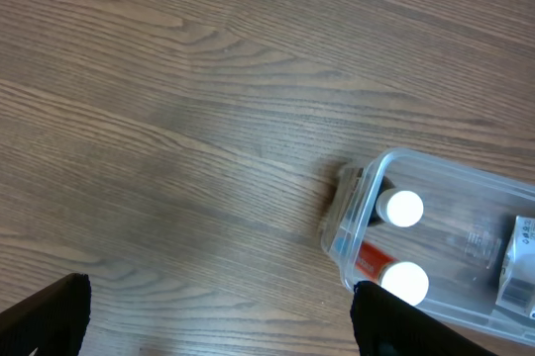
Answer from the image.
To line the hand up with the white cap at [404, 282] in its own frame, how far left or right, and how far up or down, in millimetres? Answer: 135 millimetres to the right; 98 millimetres down.
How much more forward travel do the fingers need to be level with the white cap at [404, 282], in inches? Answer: 4.2 inches.
